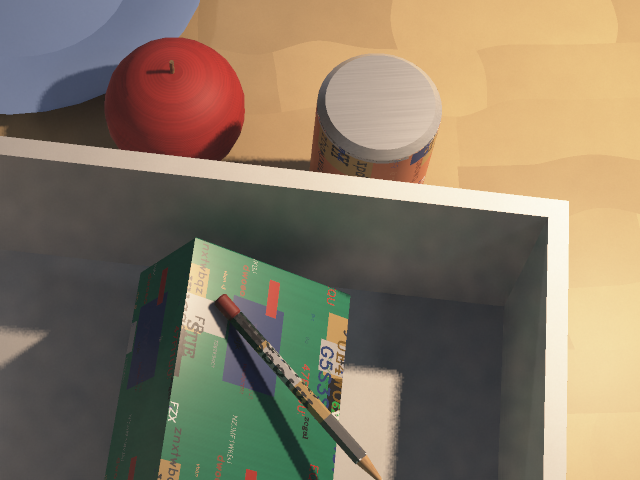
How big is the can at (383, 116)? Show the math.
Real size ≈ 6.5 cm
Edges: (316, 108), (439, 123)
Apparent size = √((439 - 316)² + (123 - 108)²) = 124 px
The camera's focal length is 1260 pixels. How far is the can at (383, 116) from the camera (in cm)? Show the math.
Depth = focal length · real size / apparent size = 1260 · 6.5 / 124 = 66.0 cm
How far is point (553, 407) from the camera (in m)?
0.59
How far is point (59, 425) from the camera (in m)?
0.69
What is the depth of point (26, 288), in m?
0.73
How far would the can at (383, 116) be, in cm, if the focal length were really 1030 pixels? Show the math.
Depth = focal length · real size / apparent size = 1030 · 6.5 / 124 = 54.0 cm
